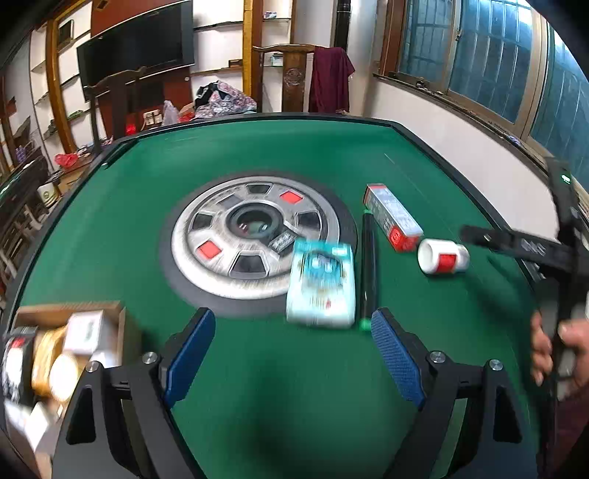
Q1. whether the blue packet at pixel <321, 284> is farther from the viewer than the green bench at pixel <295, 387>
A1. yes

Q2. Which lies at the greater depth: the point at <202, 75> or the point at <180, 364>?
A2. the point at <202, 75>

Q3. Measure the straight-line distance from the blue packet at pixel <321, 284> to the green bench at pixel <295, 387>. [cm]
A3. 8.5 centimeters

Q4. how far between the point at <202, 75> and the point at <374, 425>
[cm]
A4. 238.0 centimeters

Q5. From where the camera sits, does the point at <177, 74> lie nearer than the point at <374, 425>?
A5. no

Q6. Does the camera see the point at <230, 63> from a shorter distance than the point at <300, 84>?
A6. no

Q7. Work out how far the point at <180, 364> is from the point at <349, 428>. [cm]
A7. 13.1 centimeters

